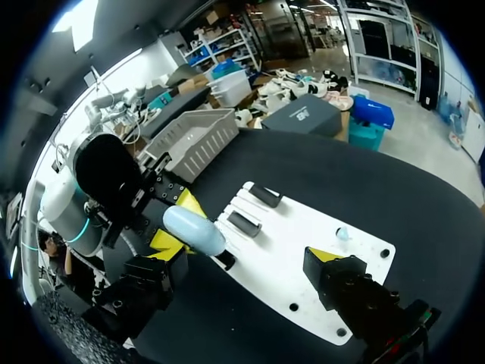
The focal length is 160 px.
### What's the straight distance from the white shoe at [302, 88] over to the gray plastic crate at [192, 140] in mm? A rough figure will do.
I'd say 597 millimetres.

